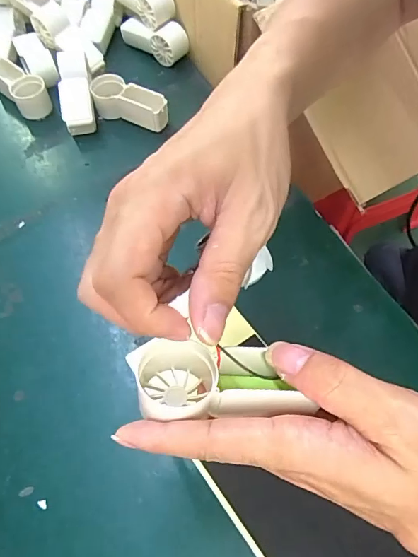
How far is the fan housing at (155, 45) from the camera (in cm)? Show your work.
Edges: (128, 18), (187, 54)
Real span ≈ 8.6 cm
Apparent span = √((187 - 128)² + (54 - 18)²) = 69 px
Focal length ≈ 420 px
Distance from the camera = focal length · real span / apparent span = 420 · 8.6 / 69 = 52.3 cm
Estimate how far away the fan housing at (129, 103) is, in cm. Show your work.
Edges: (90, 91), (168, 112)
Real span ≈ 9.2 cm
Apparent span = √((168 - 90)² + (112 - 91)²) = 81 px
Distance from the camera = focal length · real span / apparent span = 420 · 9.2 / 81 = 47.7 cm
